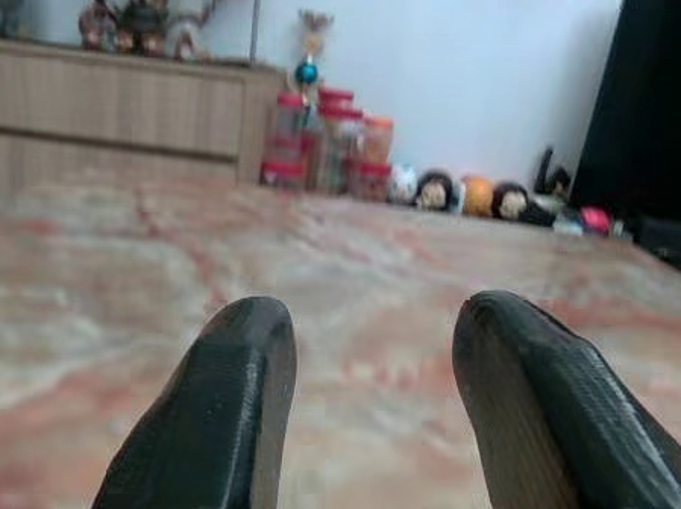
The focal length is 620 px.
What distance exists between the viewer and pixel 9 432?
0.325m

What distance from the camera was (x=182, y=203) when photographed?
2.802ft

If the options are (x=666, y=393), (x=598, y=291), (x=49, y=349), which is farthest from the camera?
(x=598, y=291)

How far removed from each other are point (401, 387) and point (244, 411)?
380 mm

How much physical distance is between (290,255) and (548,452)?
636mm

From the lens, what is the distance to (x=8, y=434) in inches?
12.74

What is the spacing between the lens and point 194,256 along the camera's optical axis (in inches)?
25.42

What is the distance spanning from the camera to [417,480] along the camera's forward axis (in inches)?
13.19

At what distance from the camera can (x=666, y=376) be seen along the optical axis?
52.1 cm

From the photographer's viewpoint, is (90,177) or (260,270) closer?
(260,270)

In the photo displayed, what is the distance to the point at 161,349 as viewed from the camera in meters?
0.439

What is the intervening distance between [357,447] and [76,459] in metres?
0.154

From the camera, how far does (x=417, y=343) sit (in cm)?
51.4

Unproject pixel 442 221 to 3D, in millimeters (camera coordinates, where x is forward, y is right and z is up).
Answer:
(966, 157, 51)

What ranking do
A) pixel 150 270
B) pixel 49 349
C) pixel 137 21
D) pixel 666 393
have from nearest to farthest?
1. pixel 49 349
2. pixel 666 393
3. pixel 150 270
4. pixel 137 21

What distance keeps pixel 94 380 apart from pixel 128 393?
0.086 ft

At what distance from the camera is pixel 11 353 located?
1.323 ft

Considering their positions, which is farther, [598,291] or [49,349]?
[598,291]

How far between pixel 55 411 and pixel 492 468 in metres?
0.326

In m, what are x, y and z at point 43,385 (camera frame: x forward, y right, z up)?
(0.373, -0.184, -0.081)

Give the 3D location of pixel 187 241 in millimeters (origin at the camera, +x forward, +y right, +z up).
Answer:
(695, -174, 15)

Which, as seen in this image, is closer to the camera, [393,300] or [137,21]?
[393,300]

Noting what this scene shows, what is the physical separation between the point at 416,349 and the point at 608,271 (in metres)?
0.441
